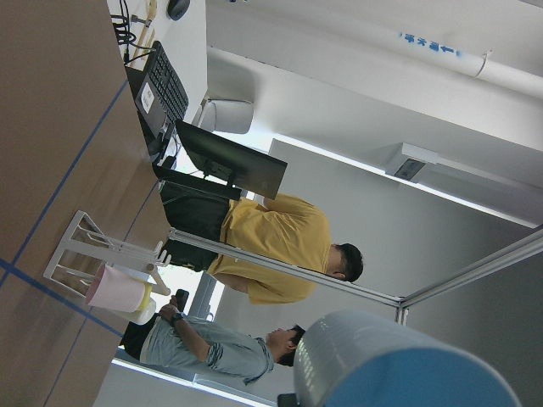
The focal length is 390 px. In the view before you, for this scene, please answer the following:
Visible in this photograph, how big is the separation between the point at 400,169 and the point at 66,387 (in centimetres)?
235.2

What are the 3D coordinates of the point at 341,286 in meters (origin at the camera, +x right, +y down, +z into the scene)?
(0.254, 0.294, 1.439)

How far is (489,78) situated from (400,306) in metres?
1.72

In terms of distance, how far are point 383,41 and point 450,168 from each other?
3.092 ft

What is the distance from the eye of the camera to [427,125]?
240.1 centimetres

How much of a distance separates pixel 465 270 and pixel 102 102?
0.97 meters

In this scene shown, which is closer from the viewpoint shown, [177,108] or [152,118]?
[152,118]

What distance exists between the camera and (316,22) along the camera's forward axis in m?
2.40

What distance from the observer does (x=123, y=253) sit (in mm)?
725

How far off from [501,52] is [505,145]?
606mm

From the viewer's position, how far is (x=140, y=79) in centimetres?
92.6

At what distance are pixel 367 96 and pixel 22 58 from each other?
210.1 cm

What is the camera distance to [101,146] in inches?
29.25

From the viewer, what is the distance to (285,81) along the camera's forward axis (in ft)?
7.91

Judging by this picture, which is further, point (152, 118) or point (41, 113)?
point (152, 118)

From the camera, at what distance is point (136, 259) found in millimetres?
703

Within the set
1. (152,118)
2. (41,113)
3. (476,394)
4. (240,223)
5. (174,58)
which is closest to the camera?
(476,394)

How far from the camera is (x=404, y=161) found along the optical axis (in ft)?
8.62

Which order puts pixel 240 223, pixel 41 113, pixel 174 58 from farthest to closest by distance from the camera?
pixel 240 223
pixel 174 58
pixel 41 113

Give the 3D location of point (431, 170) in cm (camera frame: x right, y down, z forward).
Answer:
(110.9, -24.3, 274.3)

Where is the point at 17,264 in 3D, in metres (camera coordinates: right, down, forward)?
(-0.387, 0.090, 0.598)

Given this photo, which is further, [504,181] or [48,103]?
[504,181]

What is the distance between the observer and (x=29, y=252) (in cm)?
62.0
